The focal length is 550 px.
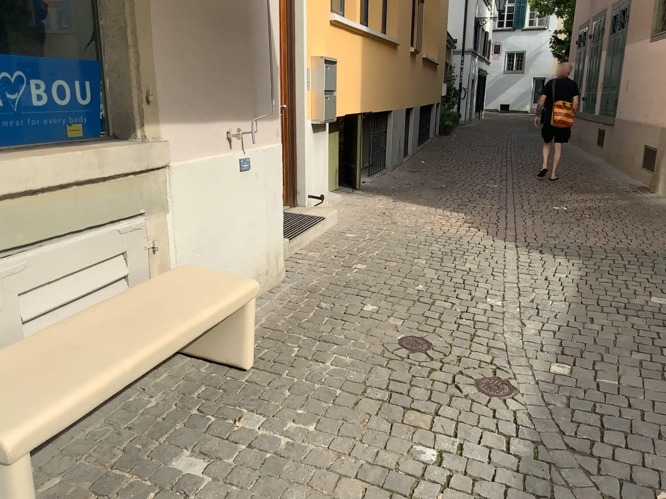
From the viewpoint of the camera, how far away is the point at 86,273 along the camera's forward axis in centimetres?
234

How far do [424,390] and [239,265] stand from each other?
1.43m

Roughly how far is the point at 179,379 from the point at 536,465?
5.35ft

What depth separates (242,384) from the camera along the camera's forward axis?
104 inches

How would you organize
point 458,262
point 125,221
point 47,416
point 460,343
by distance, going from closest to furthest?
1. point 47,416
2. point 125,221
3. point 460,343
4. point 458,262

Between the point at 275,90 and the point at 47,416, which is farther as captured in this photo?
the point at 275,90

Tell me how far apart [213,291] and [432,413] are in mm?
1136

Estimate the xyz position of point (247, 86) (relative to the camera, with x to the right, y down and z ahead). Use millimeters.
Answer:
(-484, -990, 3338)

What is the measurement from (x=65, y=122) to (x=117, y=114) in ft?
0.80

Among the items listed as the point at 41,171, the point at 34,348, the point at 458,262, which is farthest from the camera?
the point at 458,262

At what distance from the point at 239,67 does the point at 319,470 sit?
2267 millimetres

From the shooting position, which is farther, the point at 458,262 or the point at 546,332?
the point at 458,262

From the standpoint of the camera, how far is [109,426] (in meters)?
2.30

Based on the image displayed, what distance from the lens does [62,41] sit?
7.84 feet

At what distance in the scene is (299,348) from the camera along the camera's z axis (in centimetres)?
304

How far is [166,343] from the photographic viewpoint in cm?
204

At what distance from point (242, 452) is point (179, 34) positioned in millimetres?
1958

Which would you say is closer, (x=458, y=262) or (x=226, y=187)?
(x=226, y=187)

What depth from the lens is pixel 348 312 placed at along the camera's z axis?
3.56m

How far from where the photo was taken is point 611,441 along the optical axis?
2.38 meters

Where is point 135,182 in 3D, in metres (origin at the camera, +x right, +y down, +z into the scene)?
(-0.88, -0.31, 2.55)

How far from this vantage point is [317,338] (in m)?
3.18

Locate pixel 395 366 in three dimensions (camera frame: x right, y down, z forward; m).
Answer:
(0.36, 0.61, 2.91)
